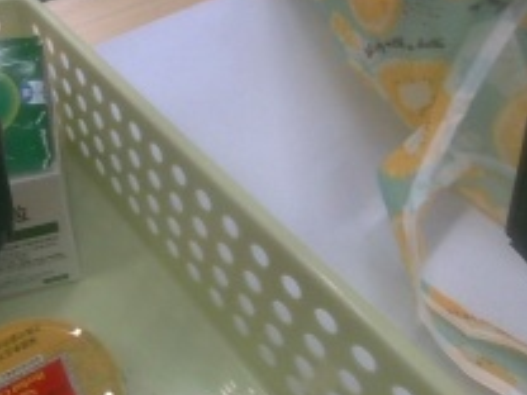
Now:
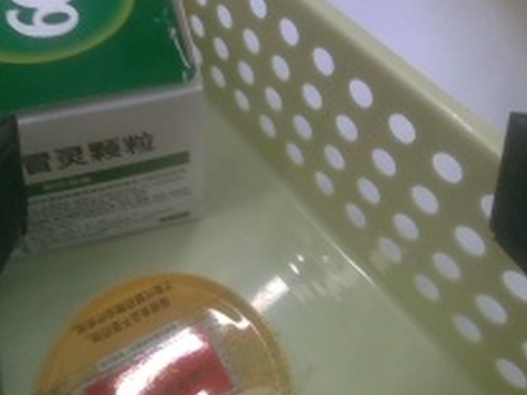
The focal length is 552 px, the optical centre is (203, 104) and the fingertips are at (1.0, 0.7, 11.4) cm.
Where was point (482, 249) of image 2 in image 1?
[260, 287]
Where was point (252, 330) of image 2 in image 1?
[99, 360]
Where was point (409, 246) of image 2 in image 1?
[225, 293]
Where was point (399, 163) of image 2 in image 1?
[207, 226]
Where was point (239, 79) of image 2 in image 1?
[112, 169]
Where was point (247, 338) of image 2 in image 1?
[94, 366]
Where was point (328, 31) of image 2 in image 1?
[155, 130]
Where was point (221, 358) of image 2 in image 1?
[71, 381]
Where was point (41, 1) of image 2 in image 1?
out of view
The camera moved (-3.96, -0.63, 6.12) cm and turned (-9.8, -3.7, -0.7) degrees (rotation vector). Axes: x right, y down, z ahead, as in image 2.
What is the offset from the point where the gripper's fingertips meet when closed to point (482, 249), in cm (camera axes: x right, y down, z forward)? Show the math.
Same point in image 1: (260, 287)
Lens distortion: small
With the camera's turn undone = (260, 287) rotated by (9.8, 3.7, 0.7) degrees = (292, 189)
Shift in x = 292 − 482 = -190 px
Pixels from centre = 292 − 203 = 89 px
Depth = (focal length × move right − pixels from centre × move ahead) ÷ shift = (552 × (-3.96) − 89 × 6.12) ÷ (-190) = (-2185.92 − 544.68) ÷ (-190) = -2730.6 ÷ (-190) = 14.4 cm
Right of the camera = (x − centre x) × depth ÷ focal length = (482 − 203) × 14.4 ÷ 552 = 7.3 cm
Down from the camera = (y − centre y) × depth ÷ focal length = (249 − 104) × 14.4 ÷ 552 = 3.8 cm
From the fingertips = (right, down, depth) − fingertips = (7.3, 3.8, 14.4) − (1.0, 0.7, 11.4) = (6.3, 3.1, 3.0) cm
Is that point where the fingertips would close? no
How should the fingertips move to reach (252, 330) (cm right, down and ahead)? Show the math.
Same point in image 1: (99, 360)
Lens distortion: small
With the camera's turn undone = (99, 360) rotated by (9.8, 3.7, 0.7) degrees = (138, 250)
Shift in x = 138 − 252 = -114 px
Pixels from centre = 138 − 203 = -65 px
Depth = (focal length × move right − pixels from centre × move ahead) ÷ shift = (552 × (-3.96) − (-65) × 6.12) ÷ (-114) = (-2185.92 − (-397.8)) ÷ (-114) = -1788.12 ÷ (-114) = 15.7 cm
Right of the camera = (x − centre x) × depth ÷ focal length = (252 − 203) × 15.7 ÷ 552 = 1.4 cm
Down from the camera = (y − centre y) × depth ÷ focal length = (330 − 104) × 15.7 ÷ 552 = 6.4 cm
From the fingertips = (right, down, depth) − fingertips = (1.4, 6.4, 15.7) − (1.0, 0.7, 11.4) = (0.4, 5.7, 4.3) cm
Is that point where the fingertips would close? no
